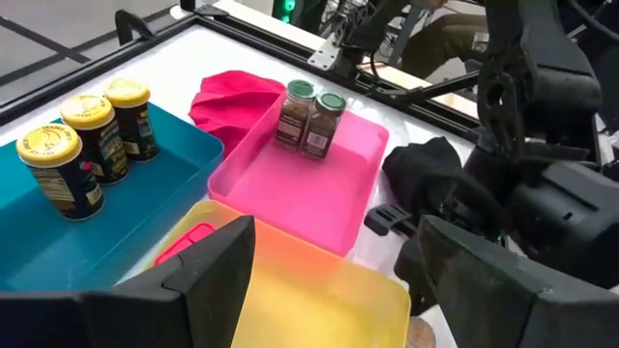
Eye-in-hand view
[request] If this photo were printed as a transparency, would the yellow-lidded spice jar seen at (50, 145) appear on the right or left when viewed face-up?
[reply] left
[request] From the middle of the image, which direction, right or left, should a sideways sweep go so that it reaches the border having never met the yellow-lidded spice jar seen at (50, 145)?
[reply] right
